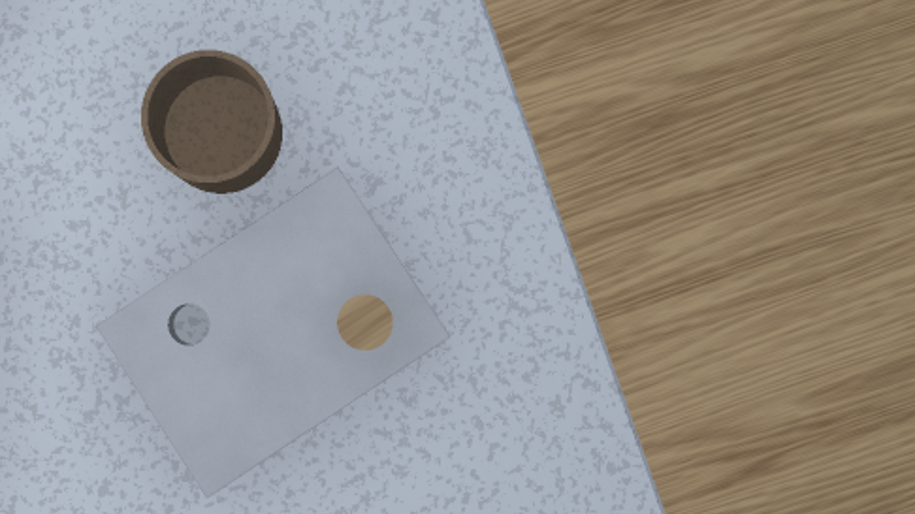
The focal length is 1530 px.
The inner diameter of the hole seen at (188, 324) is 0.7in.
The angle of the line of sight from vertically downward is 4°.
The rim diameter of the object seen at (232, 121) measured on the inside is 1.8in.
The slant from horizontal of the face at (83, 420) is 0°.
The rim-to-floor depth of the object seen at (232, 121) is 2.1in.
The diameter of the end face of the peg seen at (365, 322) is 0.9in.
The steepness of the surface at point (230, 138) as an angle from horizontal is 0°.
